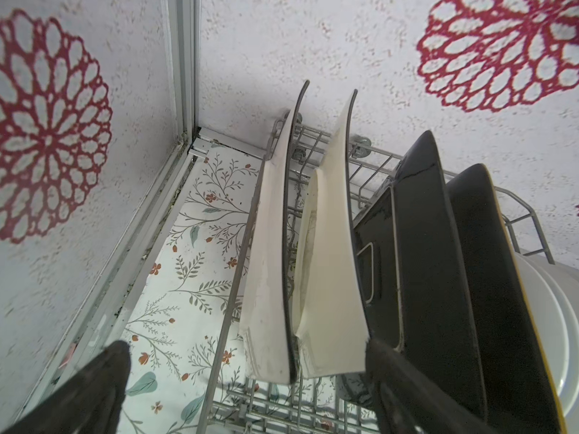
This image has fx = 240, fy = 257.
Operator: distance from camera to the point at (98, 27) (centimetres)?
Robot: 19.4
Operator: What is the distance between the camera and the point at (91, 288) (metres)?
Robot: 0.303
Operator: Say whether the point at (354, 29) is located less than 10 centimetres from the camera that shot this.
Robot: No.
